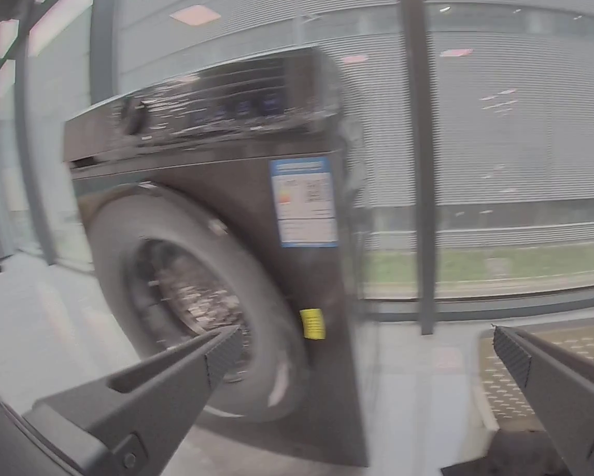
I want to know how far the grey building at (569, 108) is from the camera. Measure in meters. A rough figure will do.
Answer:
Roughly 0.54 m from the viewpoint.
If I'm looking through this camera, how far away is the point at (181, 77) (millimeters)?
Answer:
I'd estimate 313 mm.
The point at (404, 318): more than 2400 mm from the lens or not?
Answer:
No.
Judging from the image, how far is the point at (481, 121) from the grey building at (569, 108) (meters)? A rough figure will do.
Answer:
It comes to 0.36 m.
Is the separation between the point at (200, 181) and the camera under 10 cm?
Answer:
No.
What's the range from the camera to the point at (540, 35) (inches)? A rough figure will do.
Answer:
The depth is 19 in.
